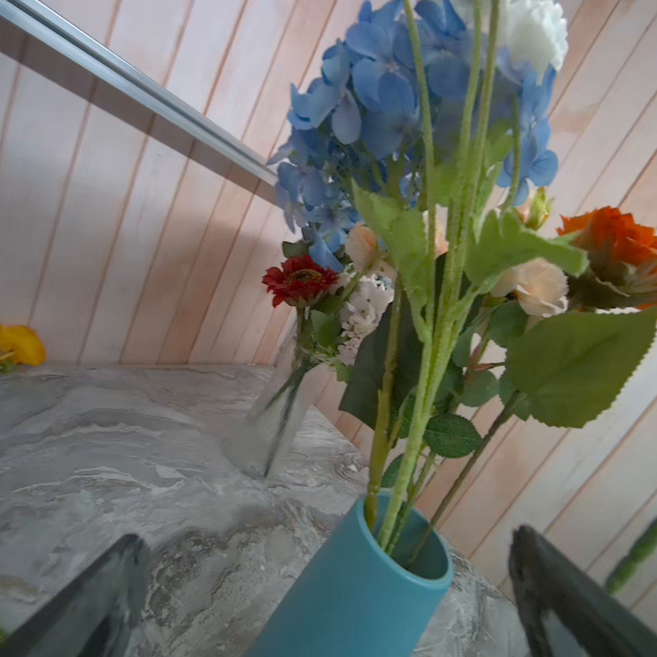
[request] Tearing strips off a print of this image starting at its top, which of the teal vase or the blue hydrangea is torn away first?
[a] the blue hydrangea
[b] the teal vase
[reply] a
[request] If the robot collected items in top-down order as shown in the photo, which of the blue hydrangea or the red bloom would be collected later?
[a] the red bloom
[b] the blue hydrangea
[reply] a
[request] With focus locked on the blue hydrangea, does the red bloom sit in front of the focus or behind the focus?
[a] behind the focus
[b] in front of the focus
[reply] a
[request] If rows were numbered upward starting from the bottom edge, which of the red bloom or the teal vase would be in a higher-numbered row?
[a] the red bloom
[b] the teal vase
[reply] a
[request] To touch the teal vase, would the camera have to travel farther than the red bloom is from it?
[a] no
[b] yes
[reply] a
